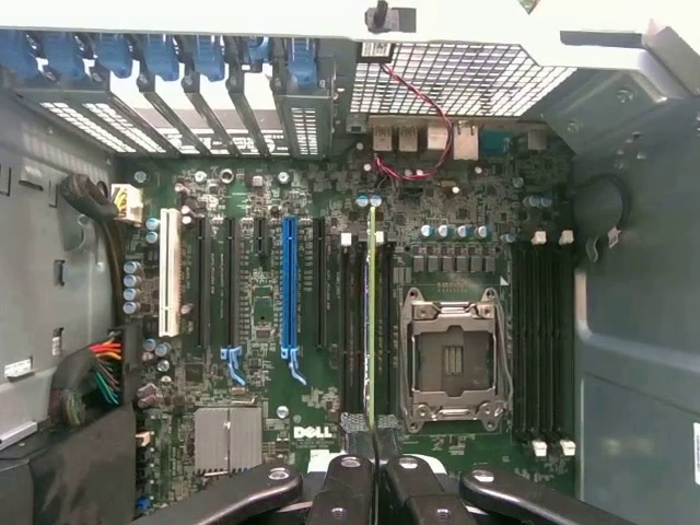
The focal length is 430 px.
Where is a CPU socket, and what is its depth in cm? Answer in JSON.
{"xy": [453, 382], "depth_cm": 30.7}
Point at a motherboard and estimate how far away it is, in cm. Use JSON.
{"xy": [286, 241], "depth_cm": 29.8}
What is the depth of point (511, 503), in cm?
8.0
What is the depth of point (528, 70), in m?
0.22
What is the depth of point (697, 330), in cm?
21.1
